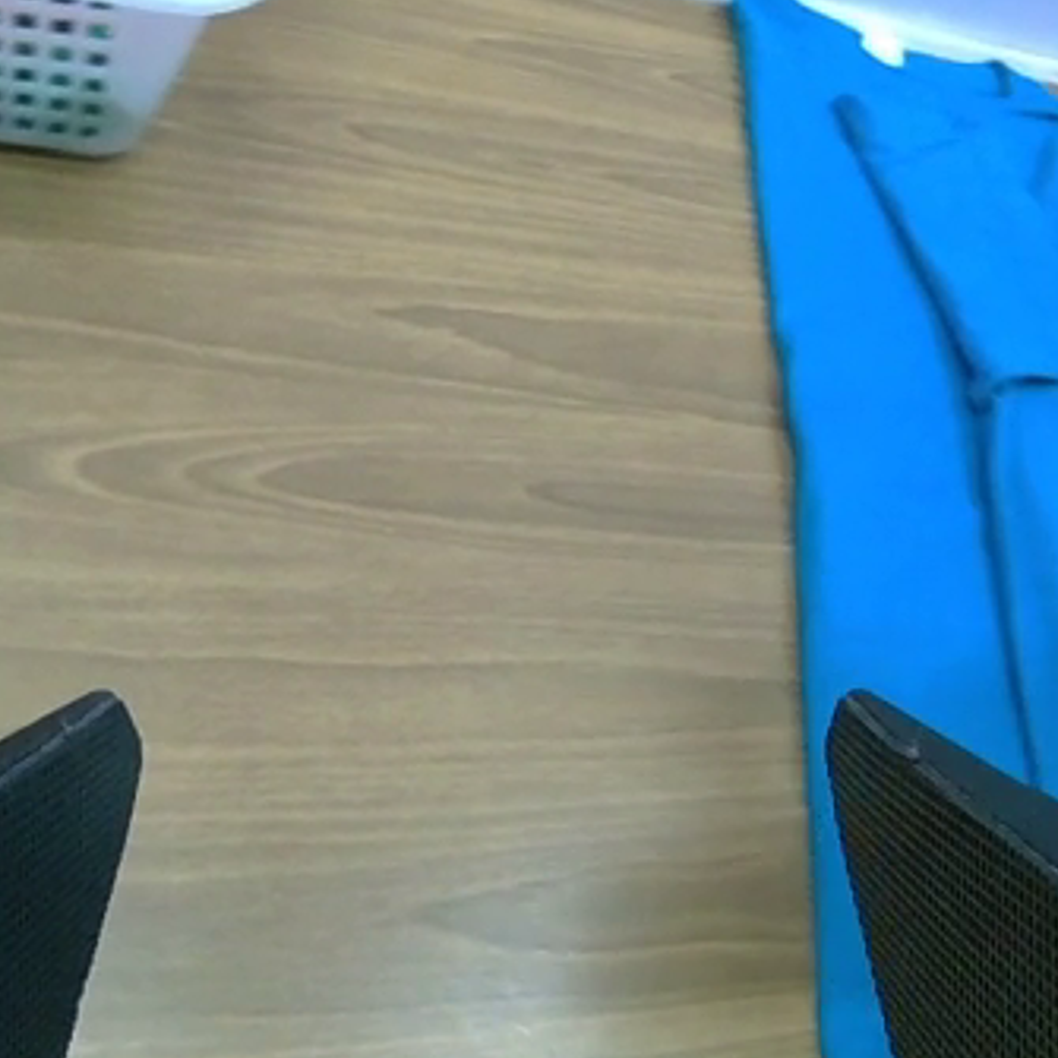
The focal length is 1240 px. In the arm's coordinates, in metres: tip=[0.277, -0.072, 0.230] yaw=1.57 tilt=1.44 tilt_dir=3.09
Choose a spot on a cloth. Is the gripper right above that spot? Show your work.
Cloth: pixel (983, 563)
Where the gripper would land: (227, 1048)
Offset right in the image ≈ 0.274 m
Offset up in the image ≈ 0.197 m
Image right, in the arm's axes = (cos(yaw), sin(yaw)) = (cos(1.57), sin(1.57)) = (0.001, 1.000)
Image up, in the arm's axes = (-sin(yaw), cos(yaw)) = (-1.000, 0.001)
Move = offset right * image right + offset up * image up = 0.274 * (0.001, 1.000) + 0.197 * (-1.000, 0.001) = (-0.197, 0.274) m
Goal = tip + move = (0.277, -0.072) + (-0.197, 0.274) = (0.080, 0.202) m
Length of the move = sqrt((-0.197)^2 + 0.274^2) = 0.337 m
Lined up (within 0.02 m)? 0.337 >= 0.02, so no
